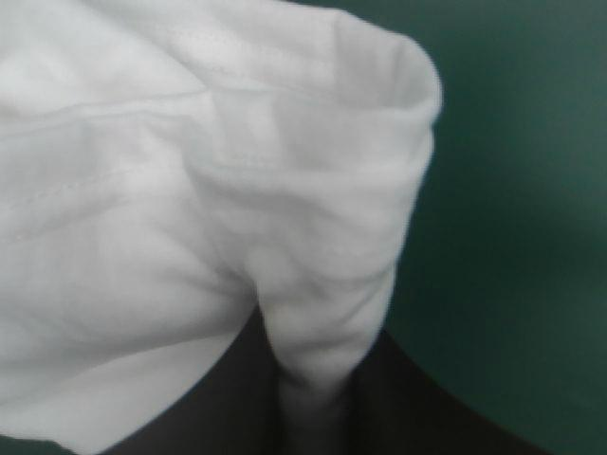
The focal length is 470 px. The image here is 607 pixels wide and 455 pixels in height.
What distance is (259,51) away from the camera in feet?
0.412

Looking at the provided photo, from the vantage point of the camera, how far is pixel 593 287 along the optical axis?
4.49 inches

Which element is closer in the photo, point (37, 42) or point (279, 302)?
point (279, 302)

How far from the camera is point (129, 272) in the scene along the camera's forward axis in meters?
0.126

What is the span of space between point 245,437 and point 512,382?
0.304 ft

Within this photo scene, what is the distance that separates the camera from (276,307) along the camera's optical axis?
3.92 inches

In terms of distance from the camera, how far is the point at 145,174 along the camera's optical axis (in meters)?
0.131

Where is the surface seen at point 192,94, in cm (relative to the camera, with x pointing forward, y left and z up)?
(12.9, 3.0, 3.1)

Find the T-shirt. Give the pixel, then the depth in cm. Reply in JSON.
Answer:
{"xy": [190, 170], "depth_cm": 12.5}

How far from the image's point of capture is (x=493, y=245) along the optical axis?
0.118 m

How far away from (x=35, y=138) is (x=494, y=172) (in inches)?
4.77

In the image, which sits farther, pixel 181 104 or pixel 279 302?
pixel 181 104

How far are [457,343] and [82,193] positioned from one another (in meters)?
0.112

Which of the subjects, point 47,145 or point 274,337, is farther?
point 47,145

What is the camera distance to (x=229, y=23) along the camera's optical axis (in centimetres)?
12.7

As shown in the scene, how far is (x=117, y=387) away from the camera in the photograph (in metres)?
0.131

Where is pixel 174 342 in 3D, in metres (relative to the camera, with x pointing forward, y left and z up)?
(0.129, 0.035, -0.037)

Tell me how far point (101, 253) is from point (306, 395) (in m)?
0.071
